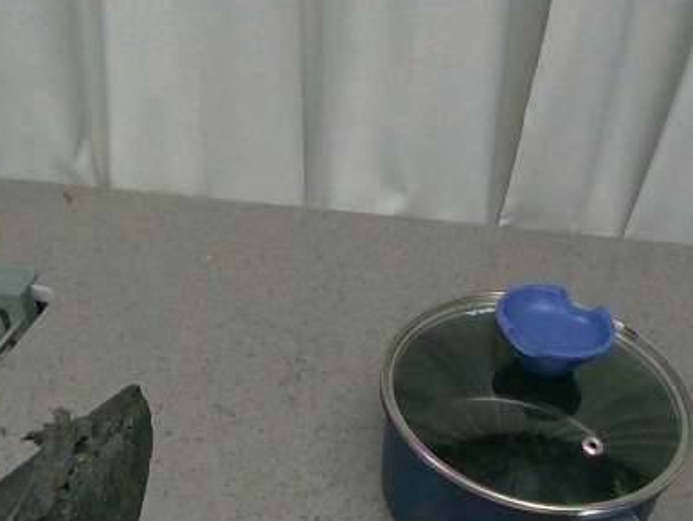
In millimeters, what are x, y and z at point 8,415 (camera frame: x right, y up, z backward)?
(-224, -103, -483)

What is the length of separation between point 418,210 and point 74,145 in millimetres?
357

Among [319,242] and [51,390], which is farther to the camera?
[319,242]

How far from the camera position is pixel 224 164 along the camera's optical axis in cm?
72.2

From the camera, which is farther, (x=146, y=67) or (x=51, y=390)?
(x=146, y=67)

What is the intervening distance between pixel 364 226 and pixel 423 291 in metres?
0.118

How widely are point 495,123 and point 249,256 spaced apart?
257 mm

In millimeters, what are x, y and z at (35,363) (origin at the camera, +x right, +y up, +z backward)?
(-225, -75, -527)

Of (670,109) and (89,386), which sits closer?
(89,386)

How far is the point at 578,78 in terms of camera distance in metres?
0.616

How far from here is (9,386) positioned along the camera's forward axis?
50.7 cm

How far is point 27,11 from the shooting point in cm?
66.6

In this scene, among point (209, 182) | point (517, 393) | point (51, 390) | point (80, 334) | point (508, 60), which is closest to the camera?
point (517, 393)

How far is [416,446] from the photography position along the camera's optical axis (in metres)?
0.347

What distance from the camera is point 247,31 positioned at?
2.109 ft

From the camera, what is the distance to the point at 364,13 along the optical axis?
630mm

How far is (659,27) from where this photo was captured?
0.608 meters

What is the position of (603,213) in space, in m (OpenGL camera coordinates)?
(0.256, 0.046, -0.703)

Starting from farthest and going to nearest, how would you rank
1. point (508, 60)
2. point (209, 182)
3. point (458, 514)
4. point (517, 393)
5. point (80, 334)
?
point (209, 182) > point (508, 60) > point (80, 334) > point (517, 393) > point (458, 514)

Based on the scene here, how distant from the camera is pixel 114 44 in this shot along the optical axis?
0.667 m

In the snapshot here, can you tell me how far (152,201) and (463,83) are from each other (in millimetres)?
331

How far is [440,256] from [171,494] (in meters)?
0.340

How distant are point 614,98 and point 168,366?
1.469 ft
